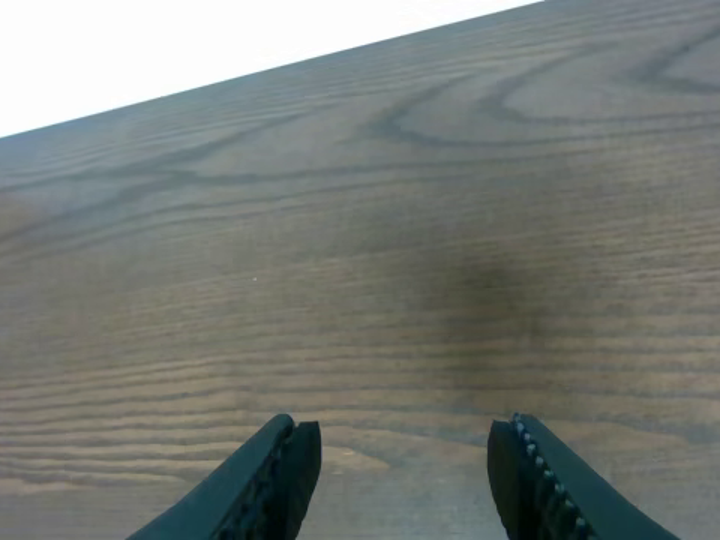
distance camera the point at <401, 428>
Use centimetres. The camera is 28.7 centimetres from the point at <401, 428>.
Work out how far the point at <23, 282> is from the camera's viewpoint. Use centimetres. Estimated at 44.5 centimetres.
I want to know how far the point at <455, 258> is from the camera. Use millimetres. The depth is 321 millimetres.
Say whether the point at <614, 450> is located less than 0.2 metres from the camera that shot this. no
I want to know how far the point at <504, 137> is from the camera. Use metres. Roughly 0.347 metres.
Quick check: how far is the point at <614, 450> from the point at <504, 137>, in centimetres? It's about 22.0 centimetres.
